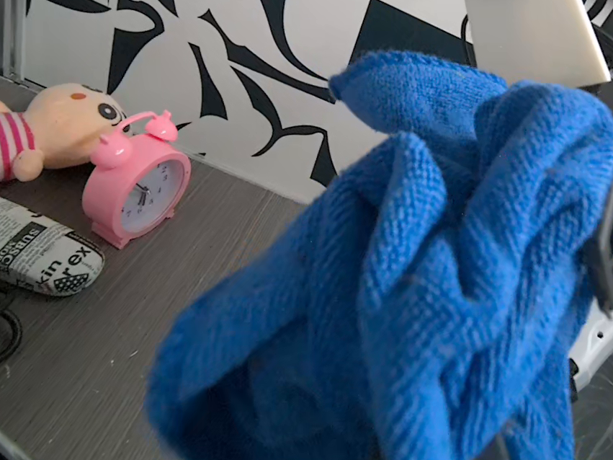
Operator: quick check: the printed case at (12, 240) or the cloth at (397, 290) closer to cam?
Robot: cloth
